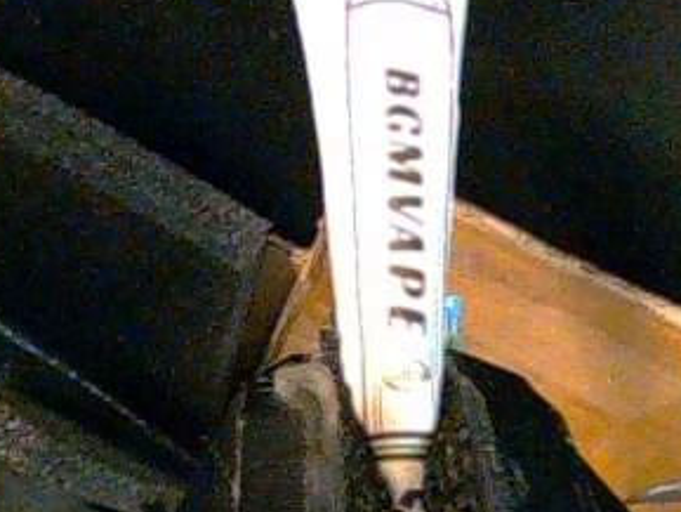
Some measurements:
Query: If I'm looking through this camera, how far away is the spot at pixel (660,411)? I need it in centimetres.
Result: approx. 28.2 centimetres
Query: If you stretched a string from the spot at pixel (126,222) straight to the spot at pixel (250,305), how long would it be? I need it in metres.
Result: approx. 0.054 metres
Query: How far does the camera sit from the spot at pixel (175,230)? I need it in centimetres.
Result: approx. 32.8 centimetres
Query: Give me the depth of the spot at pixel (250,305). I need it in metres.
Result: approx. 0.350 metres
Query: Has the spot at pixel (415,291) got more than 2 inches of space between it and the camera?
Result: yes
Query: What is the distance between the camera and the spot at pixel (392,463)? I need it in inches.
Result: approx. 3.2 inches
